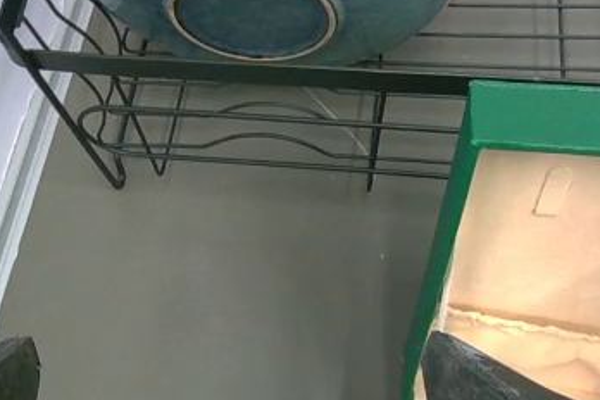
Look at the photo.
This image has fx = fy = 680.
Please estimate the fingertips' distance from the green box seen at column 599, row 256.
182 millimetres.
